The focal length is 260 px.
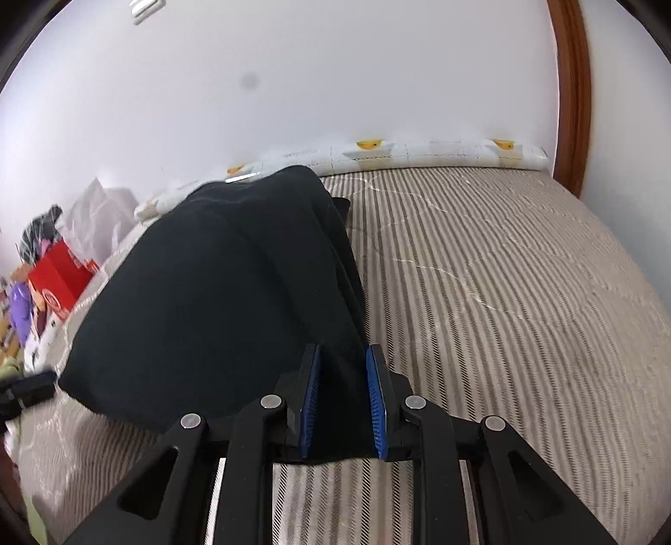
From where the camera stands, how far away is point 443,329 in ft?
0.568

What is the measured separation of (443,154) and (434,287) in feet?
0.914

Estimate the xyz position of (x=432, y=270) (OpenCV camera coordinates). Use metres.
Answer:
(0.084, -0.002, 0.220)

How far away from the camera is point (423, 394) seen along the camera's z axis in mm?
141

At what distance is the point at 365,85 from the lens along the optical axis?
355 millimetres

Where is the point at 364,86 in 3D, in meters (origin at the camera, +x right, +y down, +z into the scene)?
(0.044, -0.307, 0.356)

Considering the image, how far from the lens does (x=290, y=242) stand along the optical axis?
0.170 meters

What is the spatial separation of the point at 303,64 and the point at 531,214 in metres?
0.410

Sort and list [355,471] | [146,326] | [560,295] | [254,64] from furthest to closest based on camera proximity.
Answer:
[254,64] → [560,295] → [146,326] → [355,471]

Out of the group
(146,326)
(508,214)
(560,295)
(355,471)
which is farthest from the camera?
(508,214)

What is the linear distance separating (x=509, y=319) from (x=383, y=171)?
31.5 centimetres

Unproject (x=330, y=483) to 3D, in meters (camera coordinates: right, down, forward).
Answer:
(-0.004, 0.113, 0.109)

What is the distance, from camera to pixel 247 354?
0.128 metres

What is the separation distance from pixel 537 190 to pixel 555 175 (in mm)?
191

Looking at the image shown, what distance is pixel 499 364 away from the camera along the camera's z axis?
0.142 meters

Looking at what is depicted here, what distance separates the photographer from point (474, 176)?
357 millimetres

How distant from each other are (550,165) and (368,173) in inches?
15.73

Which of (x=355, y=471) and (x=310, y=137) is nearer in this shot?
(x=355, y=471)

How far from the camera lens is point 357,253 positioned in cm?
25.4

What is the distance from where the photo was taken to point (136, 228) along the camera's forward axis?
1.569ft

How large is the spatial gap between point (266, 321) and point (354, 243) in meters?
0.153

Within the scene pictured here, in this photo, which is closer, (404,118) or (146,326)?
(146,326)

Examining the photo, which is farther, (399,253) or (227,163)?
(227,163)
